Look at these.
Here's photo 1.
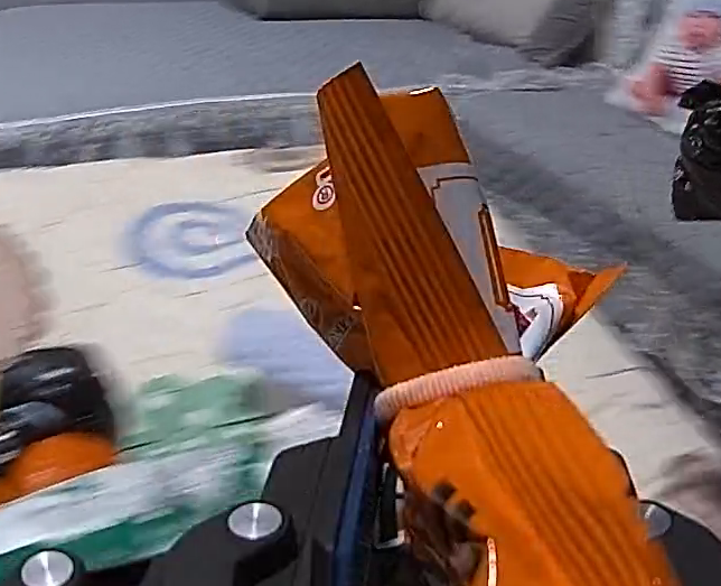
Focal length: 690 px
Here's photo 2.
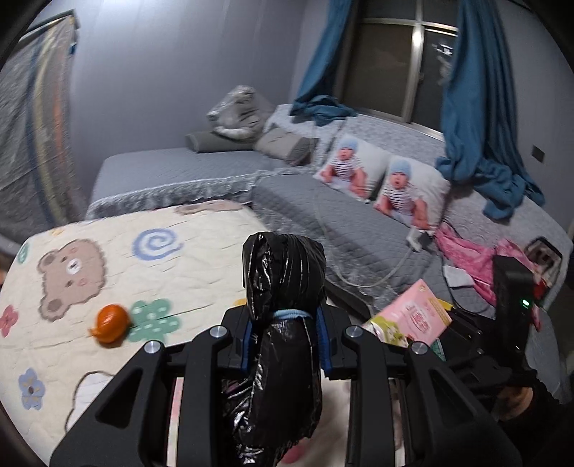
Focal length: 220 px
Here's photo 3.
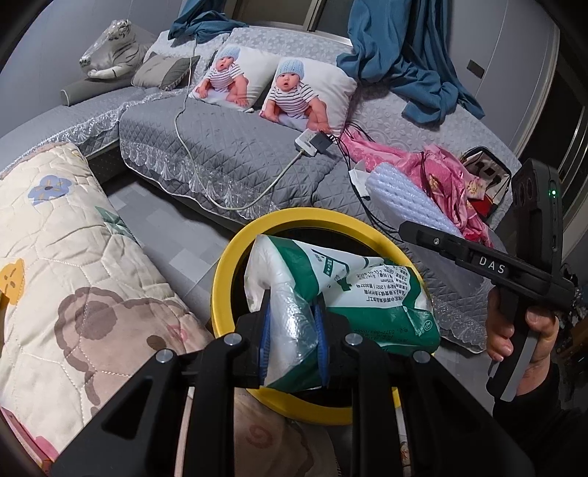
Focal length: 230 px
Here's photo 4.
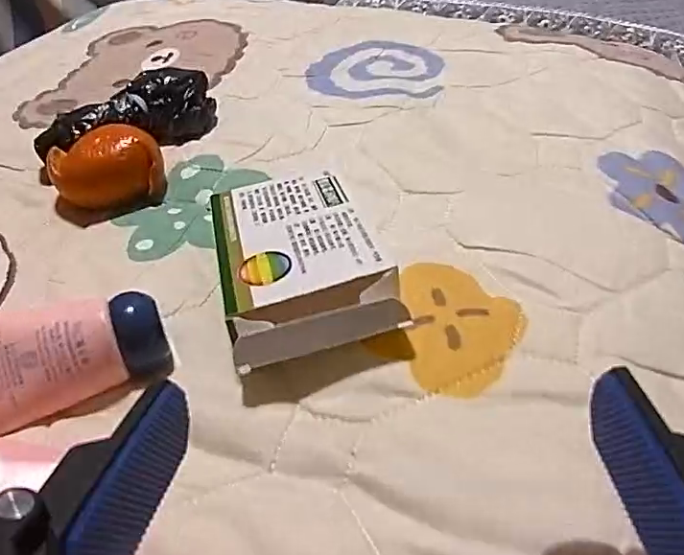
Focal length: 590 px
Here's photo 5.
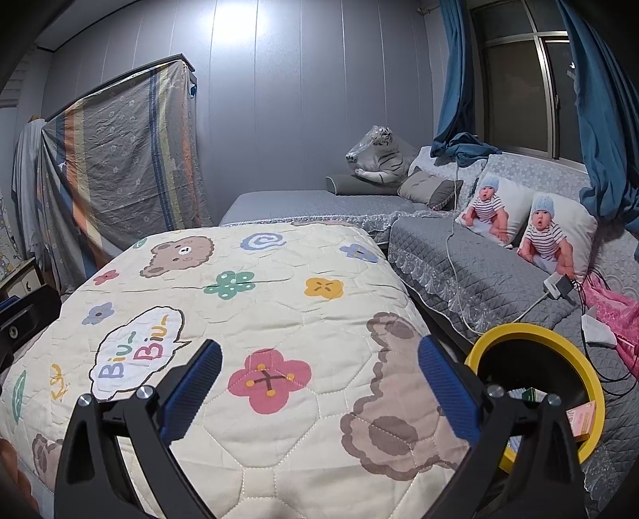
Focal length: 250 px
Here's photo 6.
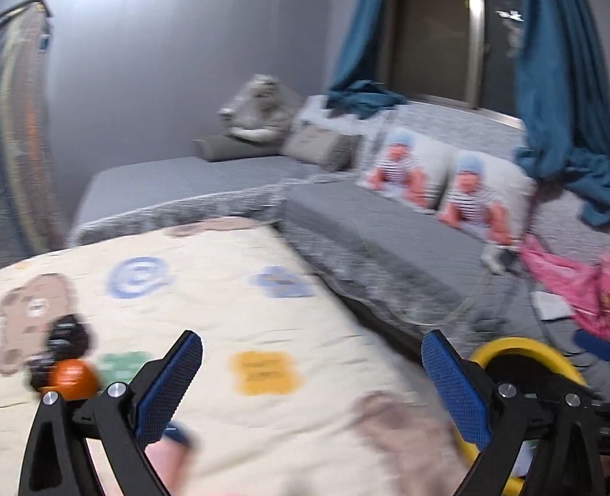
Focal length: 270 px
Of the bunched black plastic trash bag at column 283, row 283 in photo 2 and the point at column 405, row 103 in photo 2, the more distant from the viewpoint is the point at column 405, row 103 in photo 2.
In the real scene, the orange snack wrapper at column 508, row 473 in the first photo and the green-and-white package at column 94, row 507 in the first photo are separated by twenty centimetres, point to point.
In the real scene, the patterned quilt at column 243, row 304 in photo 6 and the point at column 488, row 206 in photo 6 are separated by one hundred two centimetres, point to point.
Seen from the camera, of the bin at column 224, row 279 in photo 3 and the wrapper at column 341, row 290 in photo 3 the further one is the bin.
